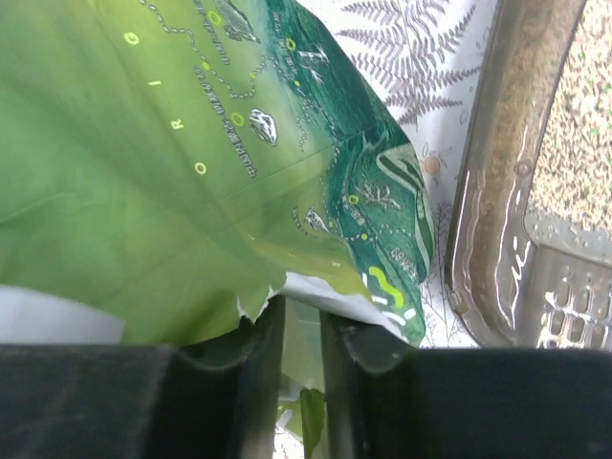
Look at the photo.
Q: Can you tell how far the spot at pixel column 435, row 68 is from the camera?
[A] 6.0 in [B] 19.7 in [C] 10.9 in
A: C
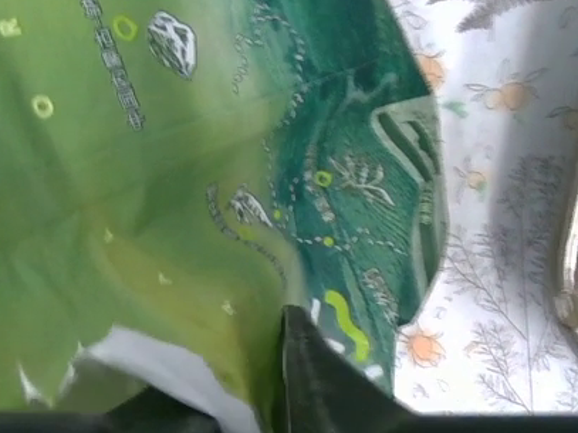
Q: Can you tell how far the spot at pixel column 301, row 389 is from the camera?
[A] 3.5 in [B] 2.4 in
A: A
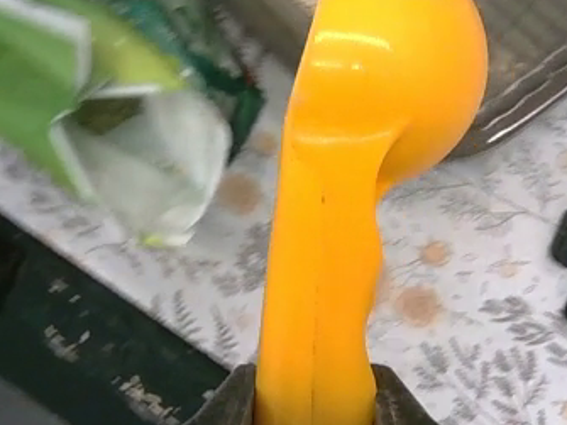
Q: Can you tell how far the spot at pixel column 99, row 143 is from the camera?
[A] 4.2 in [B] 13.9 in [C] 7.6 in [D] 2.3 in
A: B
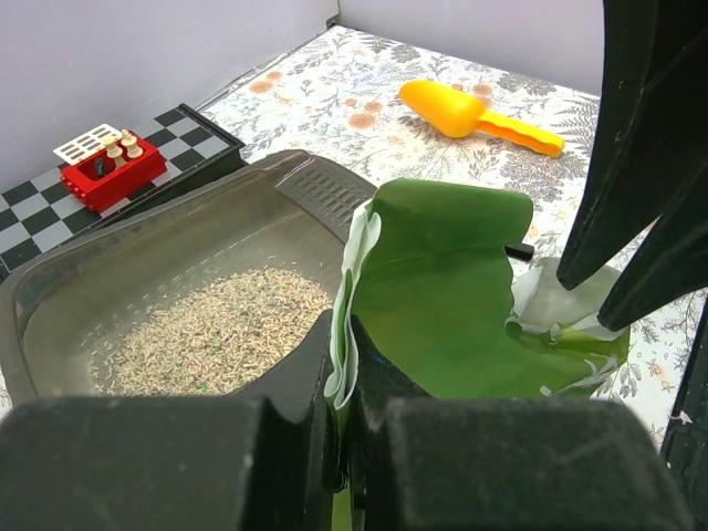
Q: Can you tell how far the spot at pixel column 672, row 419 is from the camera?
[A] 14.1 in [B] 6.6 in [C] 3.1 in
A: A
